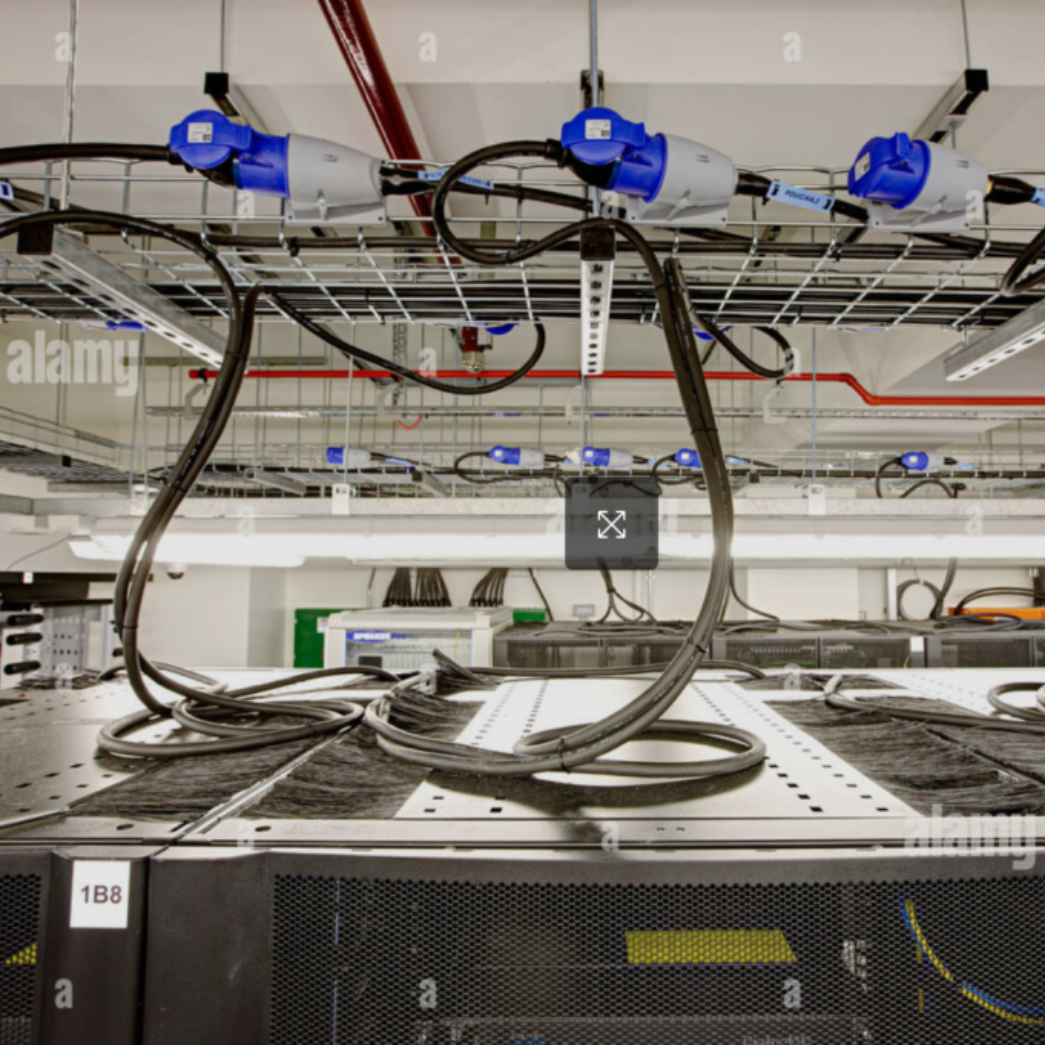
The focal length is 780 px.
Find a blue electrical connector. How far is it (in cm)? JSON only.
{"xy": [651, 169], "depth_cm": 71.3}
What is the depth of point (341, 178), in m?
0.726
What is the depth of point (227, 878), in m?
0.442
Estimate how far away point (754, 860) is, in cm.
44.1
